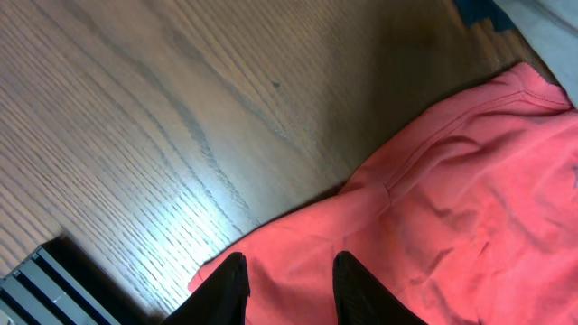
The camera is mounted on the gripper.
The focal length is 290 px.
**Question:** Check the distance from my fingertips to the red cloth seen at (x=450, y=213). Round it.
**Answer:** The red cloth seen at (x=450, y=213) is 23 centimetres away.

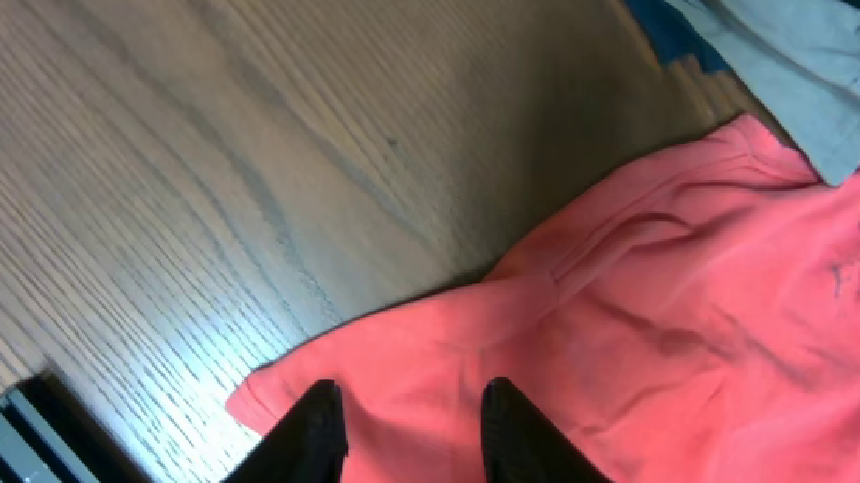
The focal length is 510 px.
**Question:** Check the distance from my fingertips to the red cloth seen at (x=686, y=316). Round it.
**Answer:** The red cloth seen at (x=686, y=316) is 27 centimetres away.

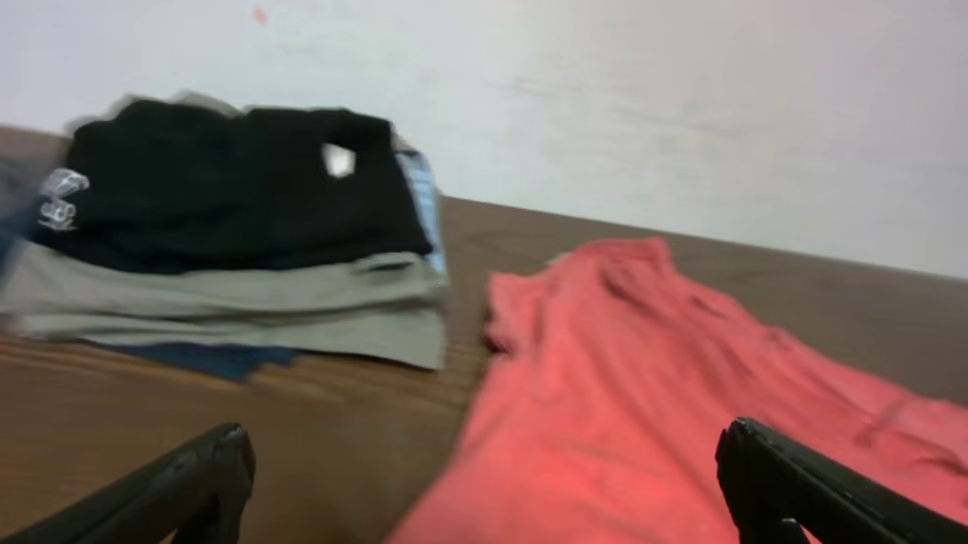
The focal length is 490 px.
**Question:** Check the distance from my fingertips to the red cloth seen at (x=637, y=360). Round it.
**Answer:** The red cloth seen at (x=637, y=360) is 33 centimetres away.

